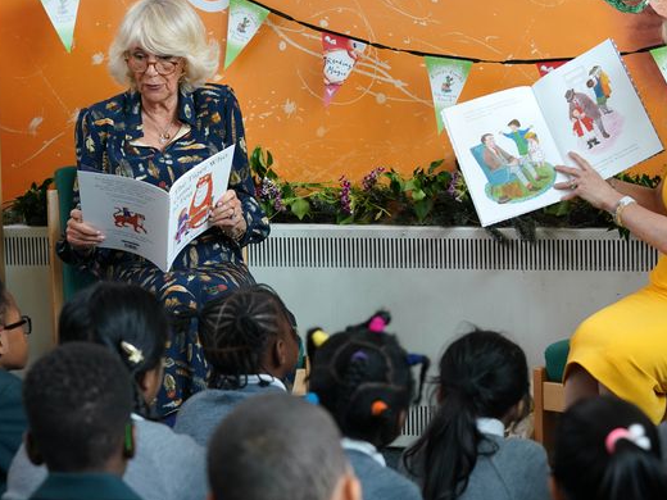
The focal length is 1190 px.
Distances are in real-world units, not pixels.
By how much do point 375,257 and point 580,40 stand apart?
86cm

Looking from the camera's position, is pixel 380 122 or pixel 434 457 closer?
pixel 434 457

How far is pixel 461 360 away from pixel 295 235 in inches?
60.2

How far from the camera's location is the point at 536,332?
3.43 meters

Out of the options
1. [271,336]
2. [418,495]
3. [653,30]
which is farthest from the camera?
[653,30]

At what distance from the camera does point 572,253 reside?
3381 mm

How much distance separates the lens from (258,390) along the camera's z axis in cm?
222

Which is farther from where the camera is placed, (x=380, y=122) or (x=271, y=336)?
(x=380, y=122)

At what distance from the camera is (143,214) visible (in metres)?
2.87

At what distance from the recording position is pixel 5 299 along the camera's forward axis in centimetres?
245

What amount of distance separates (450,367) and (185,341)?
1056 millimetres

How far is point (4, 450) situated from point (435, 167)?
5.86ft

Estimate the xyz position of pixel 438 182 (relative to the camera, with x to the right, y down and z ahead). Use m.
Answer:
(0.31, -0.20, 3.50)

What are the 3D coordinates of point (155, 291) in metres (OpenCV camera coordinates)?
(-0.44, 0.10, 2.98)

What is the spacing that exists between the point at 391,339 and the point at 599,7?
1.76 metres

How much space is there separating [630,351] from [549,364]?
0.99 ft

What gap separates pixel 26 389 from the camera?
1.62 meters

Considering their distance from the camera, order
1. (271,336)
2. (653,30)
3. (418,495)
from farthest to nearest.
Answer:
(653,30) → (271,336) → (418,495)

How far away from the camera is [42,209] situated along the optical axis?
12.2 ft

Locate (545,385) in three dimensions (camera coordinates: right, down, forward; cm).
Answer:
(51, 32, 287)

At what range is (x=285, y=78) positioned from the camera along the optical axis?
12.2 feet

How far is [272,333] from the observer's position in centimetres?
229

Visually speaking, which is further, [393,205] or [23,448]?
[393,205]
